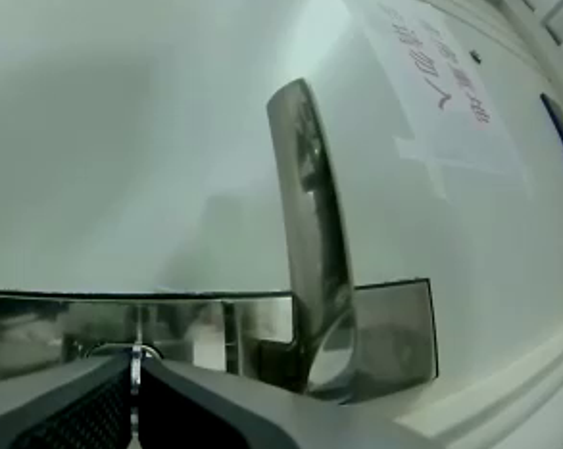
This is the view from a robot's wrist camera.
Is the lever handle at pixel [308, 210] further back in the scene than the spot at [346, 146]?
no
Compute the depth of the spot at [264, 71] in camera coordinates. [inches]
8.9 in from the camera.
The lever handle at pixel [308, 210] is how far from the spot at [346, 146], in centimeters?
Best guess: 13.2 cm.
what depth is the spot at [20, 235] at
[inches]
I'd say 4.4 in.
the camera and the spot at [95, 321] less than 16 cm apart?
yes
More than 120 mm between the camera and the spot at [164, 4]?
yes
